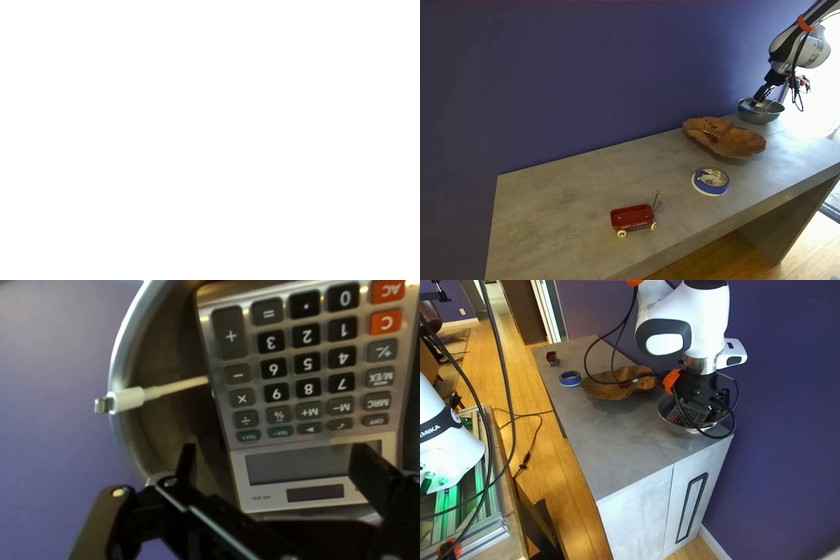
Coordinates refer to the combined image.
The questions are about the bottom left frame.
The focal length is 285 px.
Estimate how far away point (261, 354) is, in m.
0.14
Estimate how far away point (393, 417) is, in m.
0.16
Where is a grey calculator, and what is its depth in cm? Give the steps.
Location: (306, 370)
Endpoints: (214, 396), (405, 396)
Apparent size = 405 − 214 = 191 px
True size ≈ 10.3 cm
Depth = focal length × true size ÷ apparent size = 285 × 10.3 ÷ 191 = 15.4 cm
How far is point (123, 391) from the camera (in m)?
0.14
